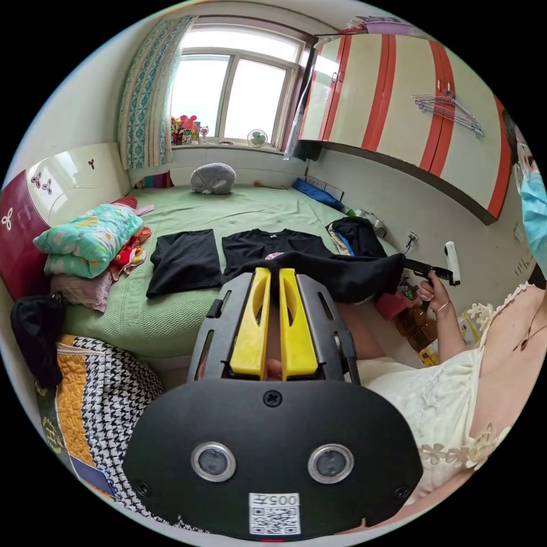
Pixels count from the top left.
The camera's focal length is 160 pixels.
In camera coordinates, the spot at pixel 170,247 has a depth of 67.5 cm.
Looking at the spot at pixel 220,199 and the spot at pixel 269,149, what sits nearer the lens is the spot at pixel 220,199.
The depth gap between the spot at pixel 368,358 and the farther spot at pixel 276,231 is 56.5 cm.
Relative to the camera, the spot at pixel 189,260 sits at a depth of 61.1 cm.
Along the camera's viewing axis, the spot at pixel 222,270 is 66.2 cm out.
